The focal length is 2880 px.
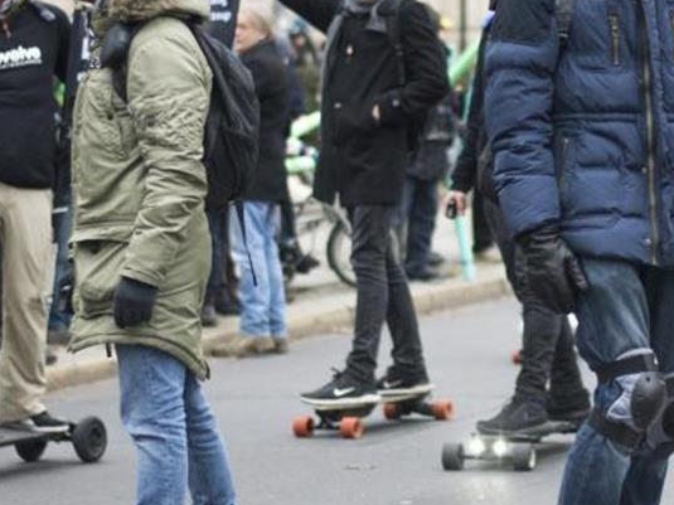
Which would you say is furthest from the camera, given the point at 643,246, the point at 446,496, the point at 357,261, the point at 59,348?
the point at 59,348

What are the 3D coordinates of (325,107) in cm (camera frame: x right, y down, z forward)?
(-5, -60, 1204)

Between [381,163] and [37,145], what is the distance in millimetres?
1610

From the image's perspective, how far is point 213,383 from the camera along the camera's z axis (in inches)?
558

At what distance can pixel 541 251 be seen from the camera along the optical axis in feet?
21.7

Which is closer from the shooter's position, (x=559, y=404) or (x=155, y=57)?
(x=155, y=57)

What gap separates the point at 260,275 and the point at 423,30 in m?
3.78

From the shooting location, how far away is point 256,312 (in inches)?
607

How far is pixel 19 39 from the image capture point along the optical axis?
10864 mm

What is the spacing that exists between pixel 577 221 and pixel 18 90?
4.54 meters

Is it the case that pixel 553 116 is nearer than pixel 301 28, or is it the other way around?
pixel 553 116

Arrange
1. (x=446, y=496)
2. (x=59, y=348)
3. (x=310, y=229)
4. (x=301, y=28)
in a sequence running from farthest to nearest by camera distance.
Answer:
(x=301, y=28)
(x=310, y=229)
(x=59, y=348)
(x=446, y=496)

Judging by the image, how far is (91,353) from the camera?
1459 cm

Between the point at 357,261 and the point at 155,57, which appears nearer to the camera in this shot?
the point at 155,57

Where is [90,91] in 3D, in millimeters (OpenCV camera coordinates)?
(-625, -409, 7338)

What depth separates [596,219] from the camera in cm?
669

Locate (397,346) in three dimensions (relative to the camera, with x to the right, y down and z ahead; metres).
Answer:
(0.26, 0.40, 12.18)

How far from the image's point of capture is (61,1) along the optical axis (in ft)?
138

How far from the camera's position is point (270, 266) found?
49.8 ft

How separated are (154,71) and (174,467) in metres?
1.00

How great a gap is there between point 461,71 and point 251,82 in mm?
14325

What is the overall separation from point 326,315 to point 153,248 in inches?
389

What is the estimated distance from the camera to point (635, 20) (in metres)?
6.75
